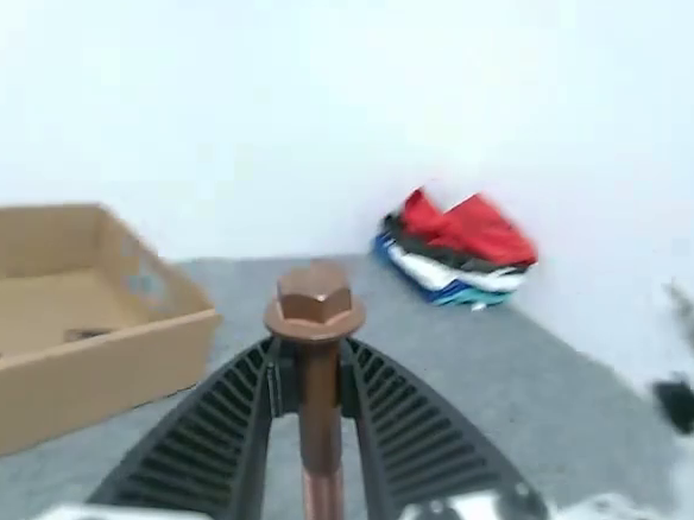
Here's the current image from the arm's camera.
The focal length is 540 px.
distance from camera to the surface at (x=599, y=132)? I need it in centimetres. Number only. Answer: 67.2
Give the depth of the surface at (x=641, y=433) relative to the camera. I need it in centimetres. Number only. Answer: 56.7
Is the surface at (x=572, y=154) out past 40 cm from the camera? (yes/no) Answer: Yes
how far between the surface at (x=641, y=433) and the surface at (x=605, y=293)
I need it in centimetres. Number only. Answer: 18.4
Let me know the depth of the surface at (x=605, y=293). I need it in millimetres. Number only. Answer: 685
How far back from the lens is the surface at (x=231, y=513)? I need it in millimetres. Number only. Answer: 80
